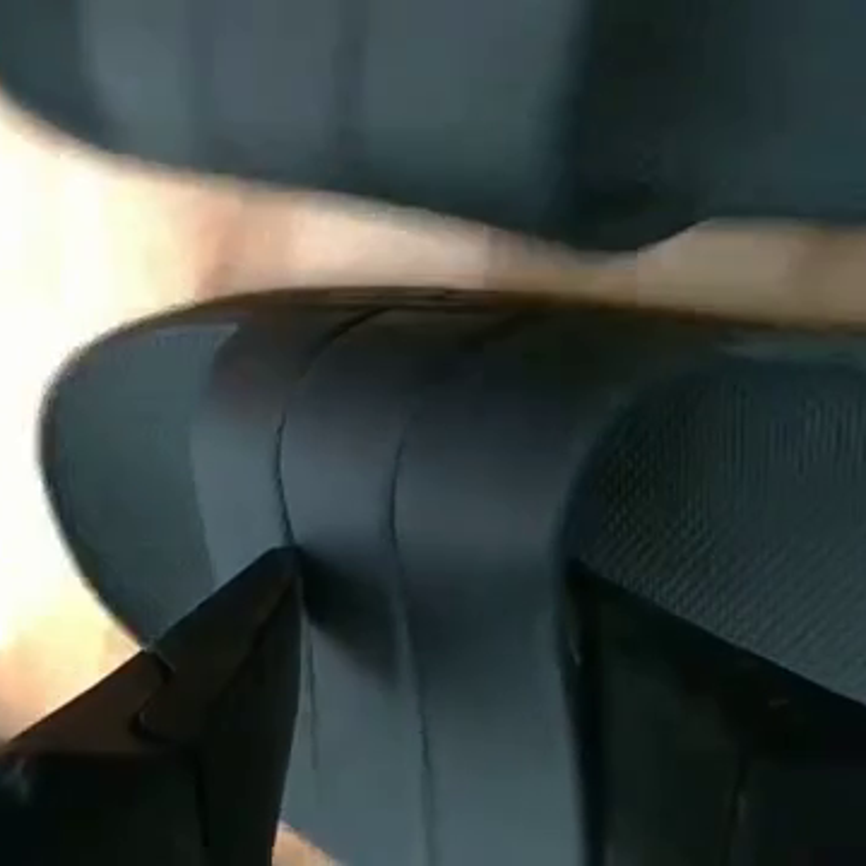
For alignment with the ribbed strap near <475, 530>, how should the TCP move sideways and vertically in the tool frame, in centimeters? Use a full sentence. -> The lateral and vertical move bringing the gripper in line with the ribbed strap near <475, 530> is 0.7 cm to the right and 1.1 cm up.
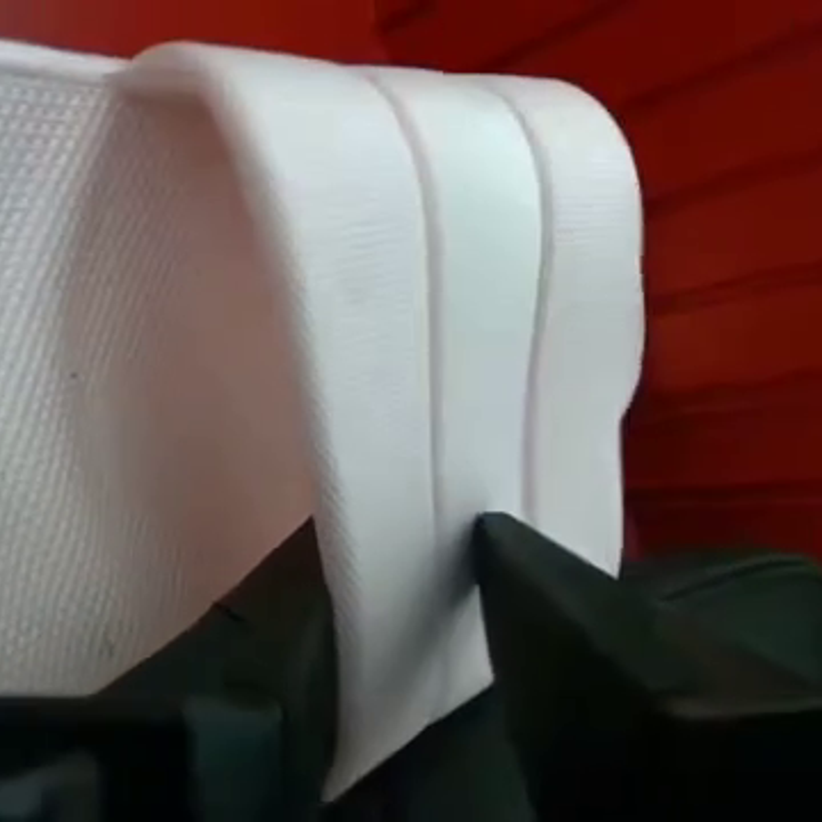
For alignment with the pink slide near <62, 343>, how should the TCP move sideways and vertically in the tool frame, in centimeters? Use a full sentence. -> The lateral and vertical move bringing the gripper in line with the pink slide near <62, 343> is 5.1 cm to the left and 2.8 cm up.
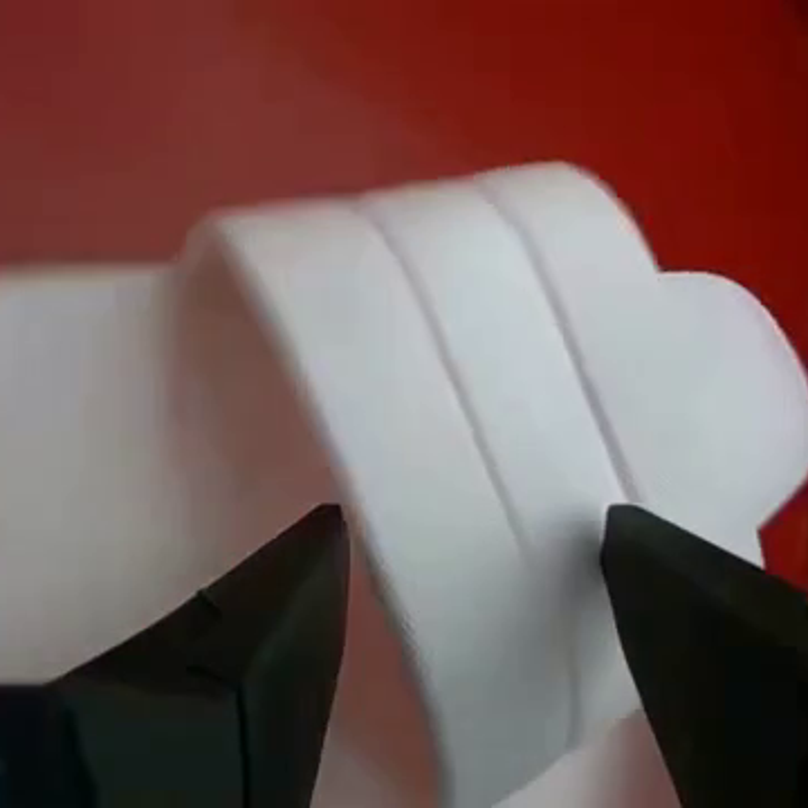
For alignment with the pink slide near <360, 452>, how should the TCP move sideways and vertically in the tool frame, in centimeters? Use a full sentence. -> The lateral and vertical move bringing the gripper in line with the pink slide near <360, 452> is 1.7 cm to the left and 1.5 cm up.
